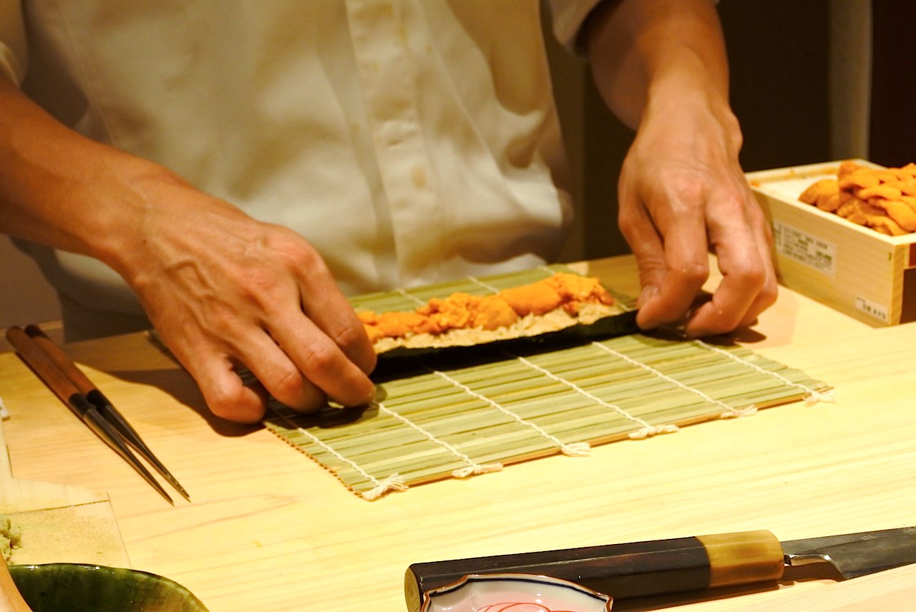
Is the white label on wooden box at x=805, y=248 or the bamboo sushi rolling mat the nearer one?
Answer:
The bamboo sushi rolling mat
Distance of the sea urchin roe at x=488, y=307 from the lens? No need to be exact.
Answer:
About 81 centimeters
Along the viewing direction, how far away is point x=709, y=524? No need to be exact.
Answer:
About 63 centimeters
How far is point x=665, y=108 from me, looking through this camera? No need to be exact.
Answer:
About 88 centimeters
